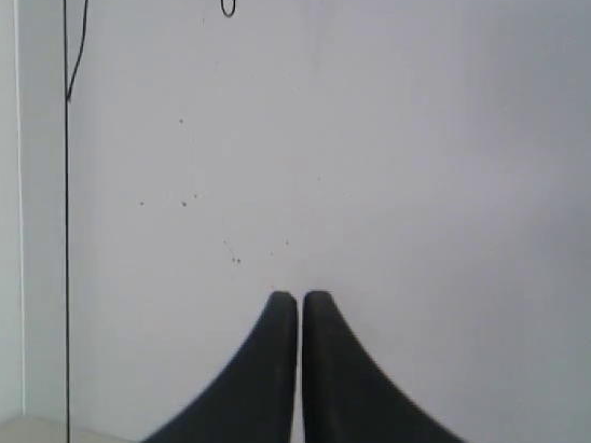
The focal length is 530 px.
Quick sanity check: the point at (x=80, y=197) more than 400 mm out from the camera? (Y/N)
Y.

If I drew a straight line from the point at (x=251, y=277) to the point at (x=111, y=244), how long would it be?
About 217 mm.

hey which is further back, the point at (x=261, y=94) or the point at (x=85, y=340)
The point at (x=85, y=340).

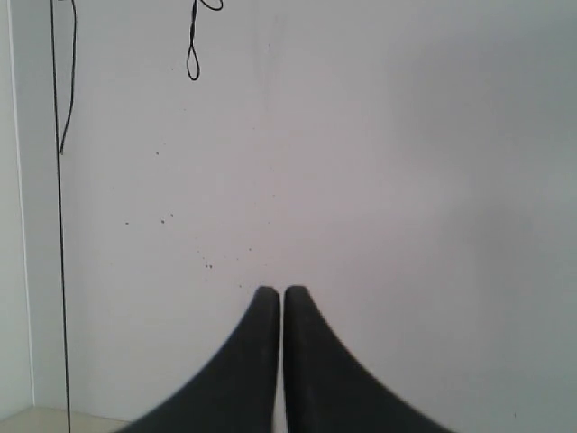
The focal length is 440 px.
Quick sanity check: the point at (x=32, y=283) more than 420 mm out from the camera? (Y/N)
Y.

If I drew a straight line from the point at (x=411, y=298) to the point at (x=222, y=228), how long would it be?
About 283 mm.

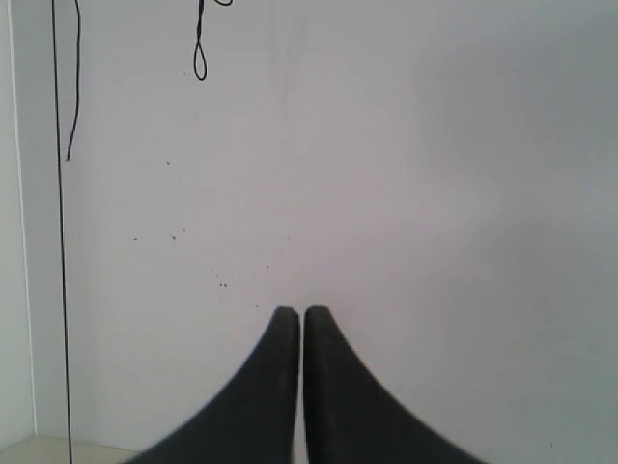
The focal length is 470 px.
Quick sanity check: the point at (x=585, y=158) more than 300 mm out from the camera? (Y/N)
Y.

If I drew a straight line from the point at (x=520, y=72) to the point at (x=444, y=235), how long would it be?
About 201 mm.

